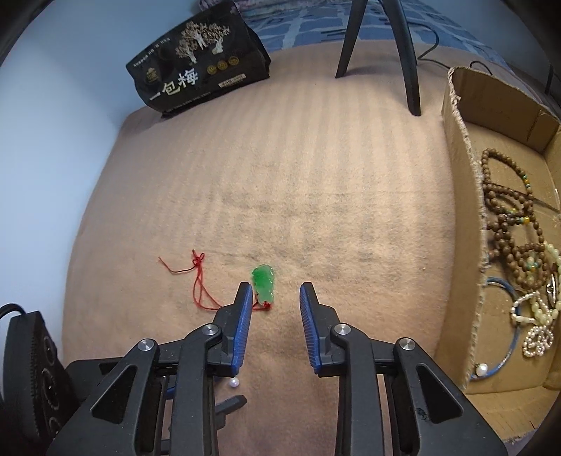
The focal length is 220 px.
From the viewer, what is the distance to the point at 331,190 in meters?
0.168

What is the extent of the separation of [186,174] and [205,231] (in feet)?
0.319

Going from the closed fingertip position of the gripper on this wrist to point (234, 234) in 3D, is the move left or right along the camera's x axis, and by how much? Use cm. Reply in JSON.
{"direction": "left", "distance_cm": 3.8}

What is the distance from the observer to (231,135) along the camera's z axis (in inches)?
9.60

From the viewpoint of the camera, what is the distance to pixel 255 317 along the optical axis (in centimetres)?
15.2

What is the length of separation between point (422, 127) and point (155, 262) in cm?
31.7

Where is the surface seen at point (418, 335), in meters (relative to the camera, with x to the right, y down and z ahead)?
(0.093, 0.067, 0.106)

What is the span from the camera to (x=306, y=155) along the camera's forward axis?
0.625ft

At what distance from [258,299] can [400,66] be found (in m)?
0.344

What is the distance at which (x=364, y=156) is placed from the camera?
0.552ft

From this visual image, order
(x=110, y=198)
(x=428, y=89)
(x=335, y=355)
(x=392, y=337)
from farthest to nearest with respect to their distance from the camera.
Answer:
(x=110, y=198)
(x=428, y=89)
(x=392, y=337)
(x=335, y=355)

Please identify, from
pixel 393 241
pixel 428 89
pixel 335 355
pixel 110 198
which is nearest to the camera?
pixel 335 355

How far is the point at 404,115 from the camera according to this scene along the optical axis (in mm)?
169

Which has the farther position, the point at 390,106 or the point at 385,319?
the point at 390,106

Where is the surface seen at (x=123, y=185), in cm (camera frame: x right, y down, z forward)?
(-28.4, -8.9, 32.1)

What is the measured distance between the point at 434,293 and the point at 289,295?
10.4cm

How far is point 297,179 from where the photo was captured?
18.4 centimetres

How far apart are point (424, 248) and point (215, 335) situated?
139 mm

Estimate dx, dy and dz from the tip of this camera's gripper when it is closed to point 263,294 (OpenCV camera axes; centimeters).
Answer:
(-1.1, 0.8, 2.5)

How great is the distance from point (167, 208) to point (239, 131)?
5.07 inches

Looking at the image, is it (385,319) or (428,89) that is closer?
(385,319)

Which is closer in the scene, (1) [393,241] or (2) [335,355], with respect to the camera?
(2) [335,355]

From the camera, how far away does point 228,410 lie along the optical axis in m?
0.109

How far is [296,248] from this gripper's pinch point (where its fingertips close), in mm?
43

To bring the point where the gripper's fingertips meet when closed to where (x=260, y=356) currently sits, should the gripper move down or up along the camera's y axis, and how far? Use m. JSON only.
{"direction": "down", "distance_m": 0.055}

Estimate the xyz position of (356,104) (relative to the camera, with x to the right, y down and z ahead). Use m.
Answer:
(0.088, -0.141, 0.195)

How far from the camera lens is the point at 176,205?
0.766 feet
